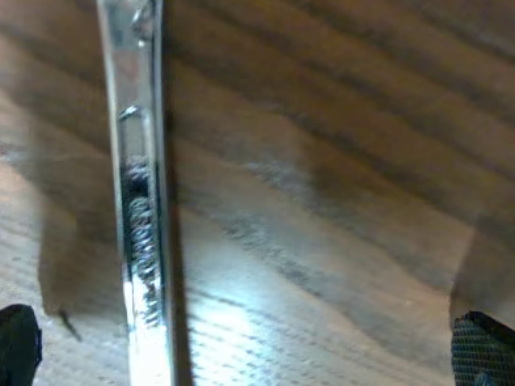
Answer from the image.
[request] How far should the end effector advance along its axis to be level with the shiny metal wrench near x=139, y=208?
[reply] approx. 0.7 cm
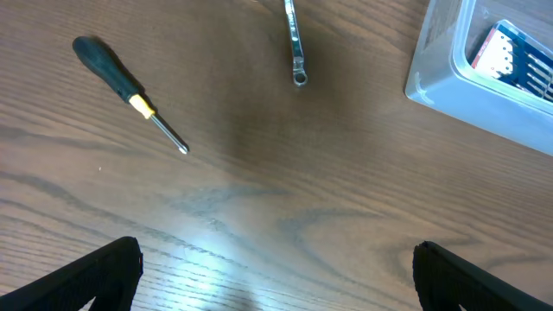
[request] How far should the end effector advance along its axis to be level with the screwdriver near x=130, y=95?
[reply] approx. 19.5 cm
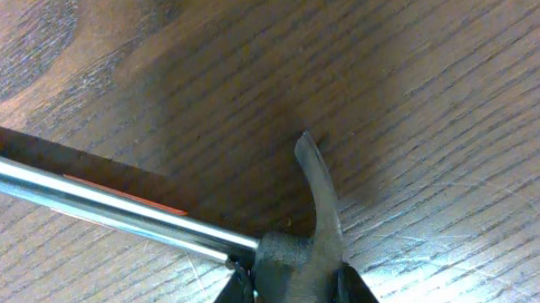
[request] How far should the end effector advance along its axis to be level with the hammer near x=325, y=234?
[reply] approx. 0.6 cm
